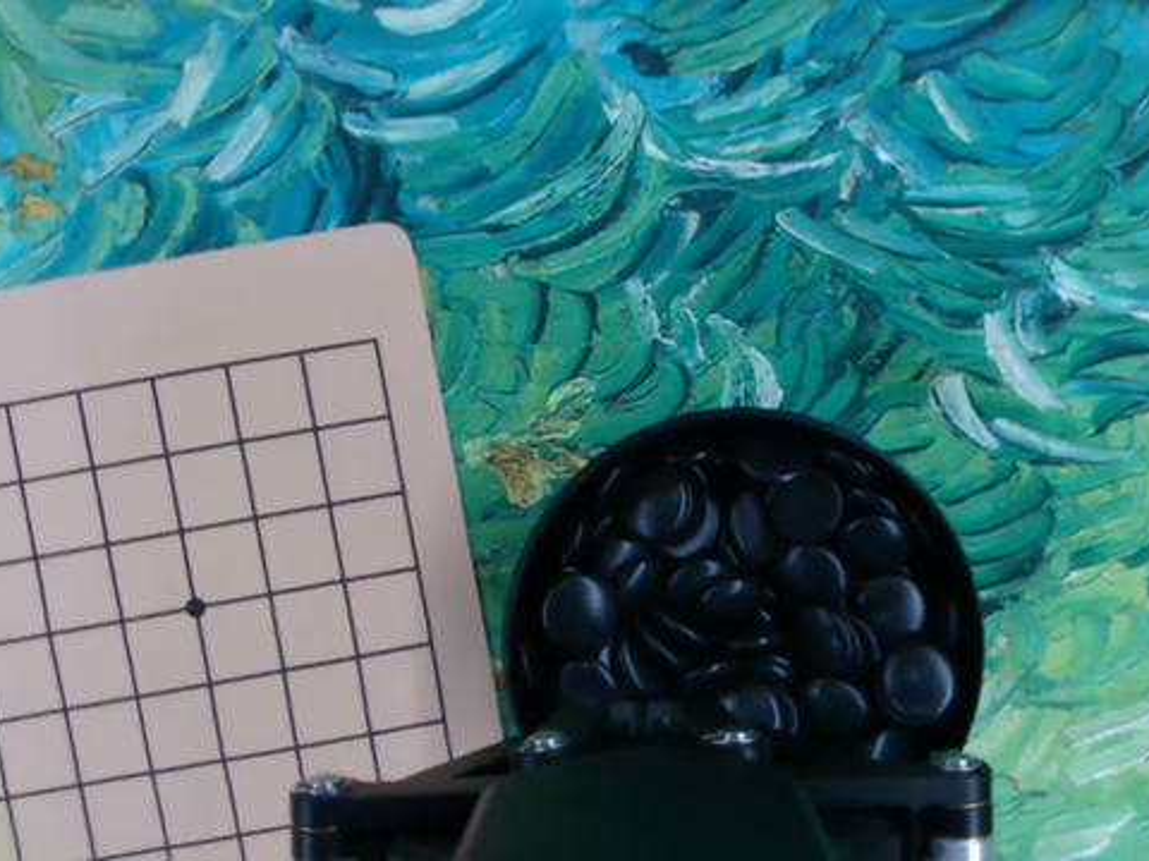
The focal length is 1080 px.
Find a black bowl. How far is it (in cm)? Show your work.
Pixel: (743, 577)
Edges: (521, 557), (974, 599)
Span in the image = √((974 − 521)² + (599 − 557)²) = 455 px
Physical span ≈ 12.5 cm
Depth = focal length × physical span ÷ span in the image = 1080 × 12.5 ÷ 455 = 29.7 cm
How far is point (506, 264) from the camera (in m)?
0.334
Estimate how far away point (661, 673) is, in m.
0.303
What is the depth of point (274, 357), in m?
0.334
